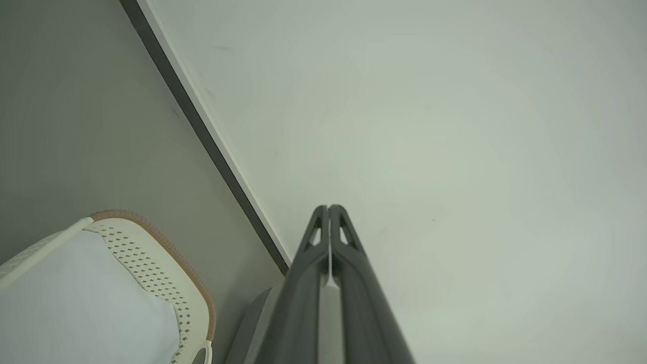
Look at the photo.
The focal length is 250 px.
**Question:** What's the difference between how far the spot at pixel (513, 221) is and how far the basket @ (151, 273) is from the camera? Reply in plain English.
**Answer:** by 307mm

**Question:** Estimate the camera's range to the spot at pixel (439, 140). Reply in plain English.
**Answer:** Somewhere near 629mm.

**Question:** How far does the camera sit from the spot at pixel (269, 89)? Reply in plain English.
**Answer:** That's 610mm.

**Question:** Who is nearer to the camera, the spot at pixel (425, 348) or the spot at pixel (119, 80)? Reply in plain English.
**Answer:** The closer one is the spot at pixel (119, 80).

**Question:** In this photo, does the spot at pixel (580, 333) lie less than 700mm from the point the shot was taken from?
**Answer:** no

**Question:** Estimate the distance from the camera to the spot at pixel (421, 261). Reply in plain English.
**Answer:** The depth is 877mm.

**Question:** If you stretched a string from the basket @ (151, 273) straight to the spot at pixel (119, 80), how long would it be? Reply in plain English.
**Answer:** Looks like 415mm.

